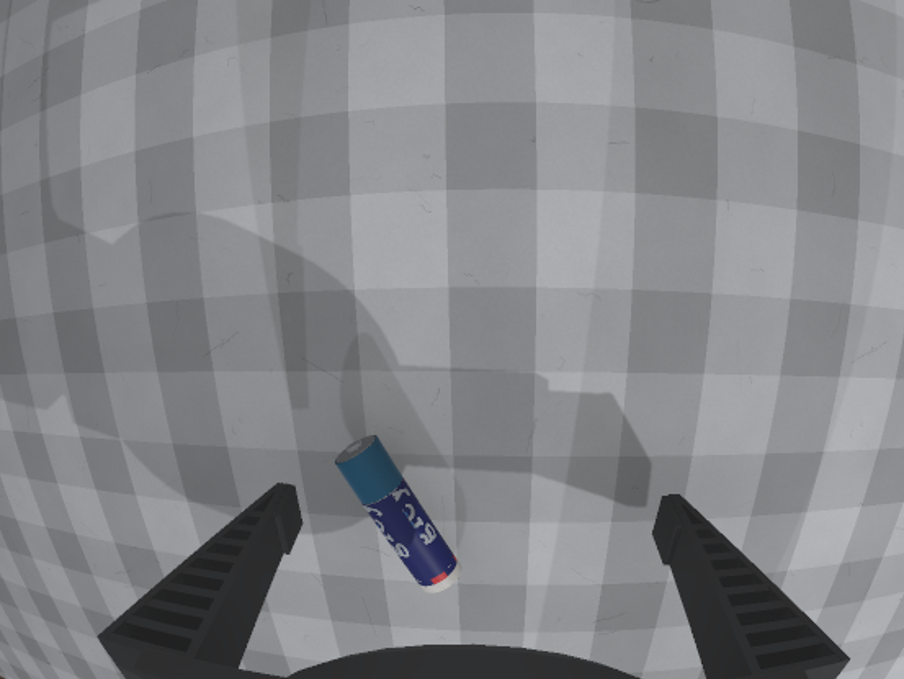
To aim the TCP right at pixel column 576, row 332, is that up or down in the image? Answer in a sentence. To line up on pixel column 576, row 332, the camera view shows the gripper should go up.
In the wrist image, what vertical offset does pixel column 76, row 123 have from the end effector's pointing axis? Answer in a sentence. In the wrist view, the vertical jog that puts the tool tip in line with pixel column 76, row 123 is 0.119 m up.
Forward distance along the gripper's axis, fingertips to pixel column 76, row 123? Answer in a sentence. Along the tool axis, pixel column 76, row 123 sits beyond the tool tip by 0.031 m.
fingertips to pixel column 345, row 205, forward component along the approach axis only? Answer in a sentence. Along the gripper's pointing direction, pixel column 345, row 205 lies ahead of the fingertips by 0.023 m.
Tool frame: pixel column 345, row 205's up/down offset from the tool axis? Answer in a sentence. Relative to where the jaws point in the wrist view, pixel column 345, row 205 is 0.080 m up.
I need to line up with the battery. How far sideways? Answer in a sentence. The sideways correction needed to align the end effector with the battery is 0.022 m left.
